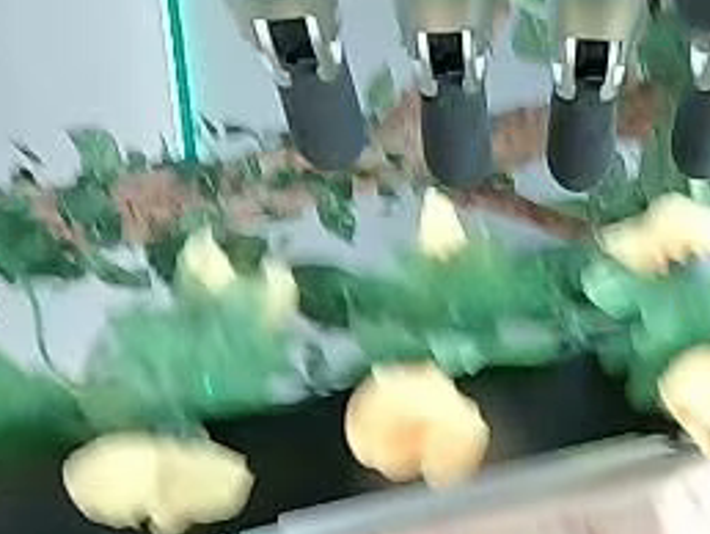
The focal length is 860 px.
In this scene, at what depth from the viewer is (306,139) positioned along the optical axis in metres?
0.17

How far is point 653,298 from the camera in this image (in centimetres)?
14.5

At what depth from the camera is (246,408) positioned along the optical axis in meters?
0.17

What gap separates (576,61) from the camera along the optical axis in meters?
0.16

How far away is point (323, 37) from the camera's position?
0.15 metres

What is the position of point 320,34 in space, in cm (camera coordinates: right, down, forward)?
(-0.4, -3.7, 15.3)

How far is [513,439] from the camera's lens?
14.5cm

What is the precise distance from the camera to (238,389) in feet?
0.58

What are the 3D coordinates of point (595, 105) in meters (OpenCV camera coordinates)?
(0.046, -0.031, 0.166)

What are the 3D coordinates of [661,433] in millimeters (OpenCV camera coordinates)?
(52, 28, 139)

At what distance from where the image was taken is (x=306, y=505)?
162 millimetres

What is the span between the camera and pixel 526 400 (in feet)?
0.48
